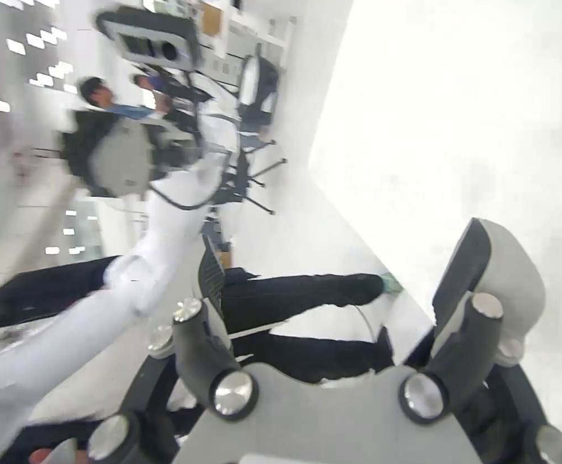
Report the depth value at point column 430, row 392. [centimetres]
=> About 5.1 centimetres.
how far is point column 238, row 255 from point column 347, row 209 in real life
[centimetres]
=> About 403.3 centimetres.
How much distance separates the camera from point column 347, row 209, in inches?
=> About 18.0 inches.
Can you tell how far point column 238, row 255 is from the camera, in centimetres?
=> About 439.3 centimetres.
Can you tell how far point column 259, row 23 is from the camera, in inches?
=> About 123.9 inches.
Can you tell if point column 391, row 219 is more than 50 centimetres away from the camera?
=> No.
